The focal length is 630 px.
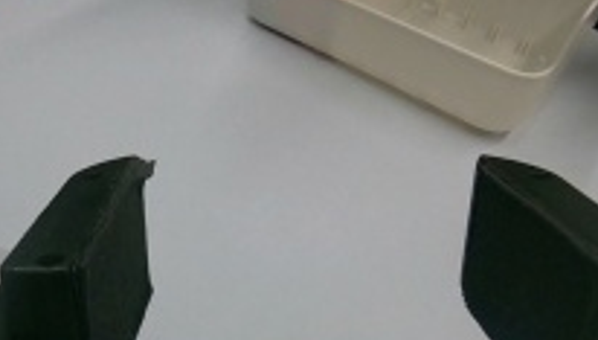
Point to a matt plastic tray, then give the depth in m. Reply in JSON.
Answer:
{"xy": [506, 21], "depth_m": 0.504}

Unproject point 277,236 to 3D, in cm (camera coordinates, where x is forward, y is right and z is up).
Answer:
(32.0, -1.1, -3.4)

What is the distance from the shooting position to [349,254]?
12.61 inches

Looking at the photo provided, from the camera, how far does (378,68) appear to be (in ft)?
1.414

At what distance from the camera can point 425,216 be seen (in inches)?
13.87

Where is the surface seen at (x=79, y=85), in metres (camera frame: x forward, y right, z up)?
(0.386, -0.134, 0.051)

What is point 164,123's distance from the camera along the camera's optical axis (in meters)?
0.373

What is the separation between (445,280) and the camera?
0.319m

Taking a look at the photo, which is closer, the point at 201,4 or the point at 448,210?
the point at 448,210

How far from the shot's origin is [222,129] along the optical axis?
37.8 cm

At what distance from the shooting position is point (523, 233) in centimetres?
9.4

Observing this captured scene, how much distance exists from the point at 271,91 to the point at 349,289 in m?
0.164

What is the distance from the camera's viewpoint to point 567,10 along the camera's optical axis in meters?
0.476

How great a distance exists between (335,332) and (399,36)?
205mm

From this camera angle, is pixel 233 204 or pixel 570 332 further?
pixel 233 204

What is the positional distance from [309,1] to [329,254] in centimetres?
19.1

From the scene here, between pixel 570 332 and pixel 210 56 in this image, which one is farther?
pixel 210 56

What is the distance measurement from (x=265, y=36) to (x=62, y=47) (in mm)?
142
